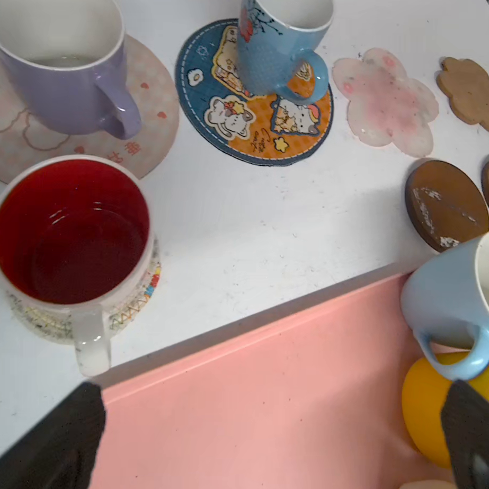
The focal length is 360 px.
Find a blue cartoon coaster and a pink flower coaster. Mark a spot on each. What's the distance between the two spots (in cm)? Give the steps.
Blue cartoon coaster: pixel (267, 131), depth ≈ 37.6 cm
Pink flower coaster: pixel (394, 106), depth ≈ 45.2 cm
Difference in the image plane ≈ 16.6 cm
Depth difference = 45.2 - 37.6 = 7.6 cm
Straight-line distance = √(difference in the image plane² + depth difference²) = √(16.6² + 7.6²) = 18.3 cm
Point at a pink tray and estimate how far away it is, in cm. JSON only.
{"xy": [264, 427], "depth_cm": 26.9}
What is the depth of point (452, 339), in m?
0.291
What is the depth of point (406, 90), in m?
0.472
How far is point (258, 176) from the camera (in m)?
0.354
